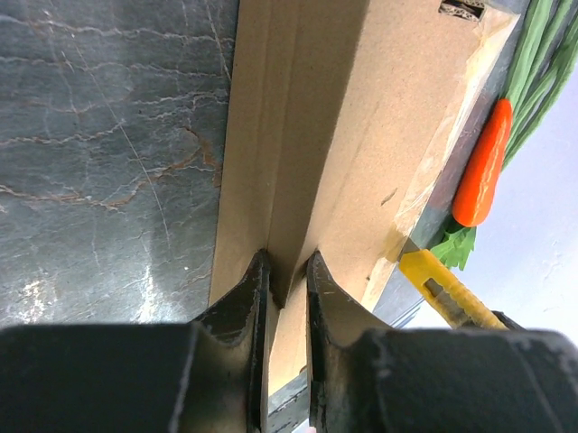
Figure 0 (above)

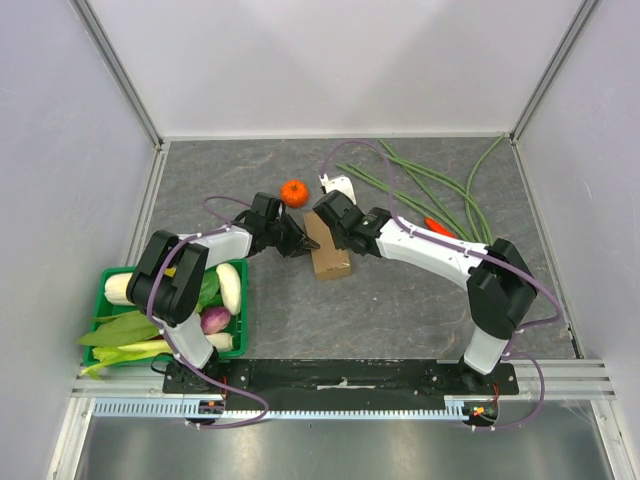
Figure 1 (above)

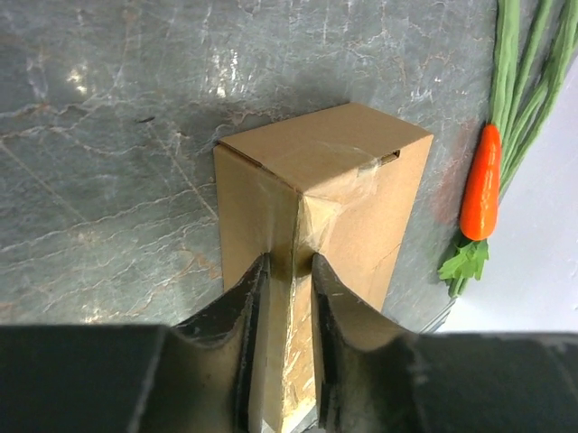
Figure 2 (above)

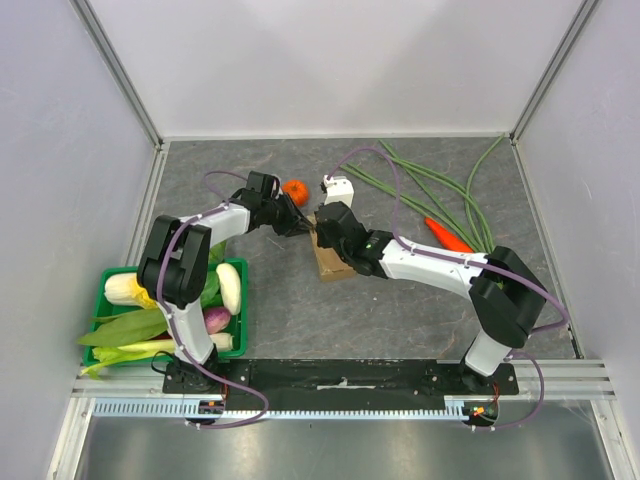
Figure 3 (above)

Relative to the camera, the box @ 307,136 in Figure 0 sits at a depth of 102 mm.
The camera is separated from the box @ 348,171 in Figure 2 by 132 mm.
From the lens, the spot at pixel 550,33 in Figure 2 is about 396 mm away.
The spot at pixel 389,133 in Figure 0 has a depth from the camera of 116 mm.
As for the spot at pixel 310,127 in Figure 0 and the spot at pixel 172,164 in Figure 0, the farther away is the spot at pixel 172,164 in Figure 0.
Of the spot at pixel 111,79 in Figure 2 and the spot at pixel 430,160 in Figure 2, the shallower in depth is the spot at pixel 111,79 in Figure 2.
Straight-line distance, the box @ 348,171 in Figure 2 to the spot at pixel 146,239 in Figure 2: 86 mm.
